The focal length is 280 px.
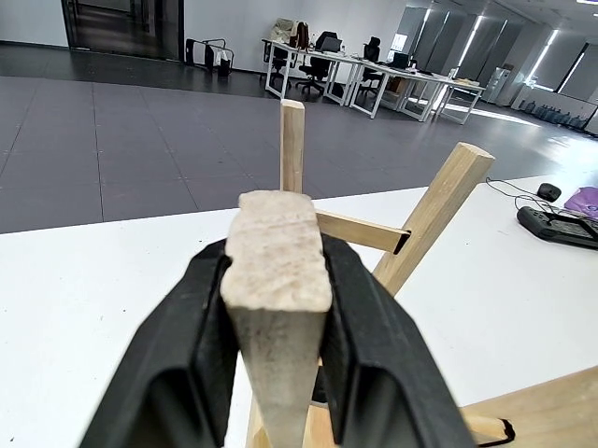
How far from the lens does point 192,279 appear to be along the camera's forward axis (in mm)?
65

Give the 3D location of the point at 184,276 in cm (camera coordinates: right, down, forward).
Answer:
(-2.6, 1.0, 6.7)

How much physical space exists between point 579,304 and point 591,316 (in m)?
0.026

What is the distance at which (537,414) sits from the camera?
13.1 cm

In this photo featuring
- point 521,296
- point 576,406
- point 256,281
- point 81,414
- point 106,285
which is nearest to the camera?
point 256,281

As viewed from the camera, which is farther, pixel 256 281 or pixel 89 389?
pixel 89 389

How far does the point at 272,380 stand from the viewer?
0.082 metres

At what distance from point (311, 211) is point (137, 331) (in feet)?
0.169

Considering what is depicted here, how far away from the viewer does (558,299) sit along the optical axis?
0.485 metres

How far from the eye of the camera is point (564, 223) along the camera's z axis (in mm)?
704

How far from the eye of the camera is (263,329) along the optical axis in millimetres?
64

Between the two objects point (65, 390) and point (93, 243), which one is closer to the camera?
point (65, 390)

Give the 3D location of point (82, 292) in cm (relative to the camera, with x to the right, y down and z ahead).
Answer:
(-23.4, 6.4, 31.3)

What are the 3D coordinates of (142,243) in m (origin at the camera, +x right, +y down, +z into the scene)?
(-0.209, 0.011, 0.388)

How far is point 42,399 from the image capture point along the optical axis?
0.228 metres

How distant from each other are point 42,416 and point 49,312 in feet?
0.354

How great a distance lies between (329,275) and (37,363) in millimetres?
316

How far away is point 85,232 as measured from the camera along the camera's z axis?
0.382m

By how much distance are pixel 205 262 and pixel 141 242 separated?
0.371 metres

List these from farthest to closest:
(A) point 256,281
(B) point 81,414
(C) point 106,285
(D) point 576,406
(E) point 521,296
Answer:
(E) point 521,296
(C) point 106,285
(B) point 81,414
(D) point 576,406
(A) point 256,281

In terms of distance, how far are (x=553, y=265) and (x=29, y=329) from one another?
0.838 metres

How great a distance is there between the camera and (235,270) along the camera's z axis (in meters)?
0.066

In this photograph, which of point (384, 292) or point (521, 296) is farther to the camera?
point (521, 296)
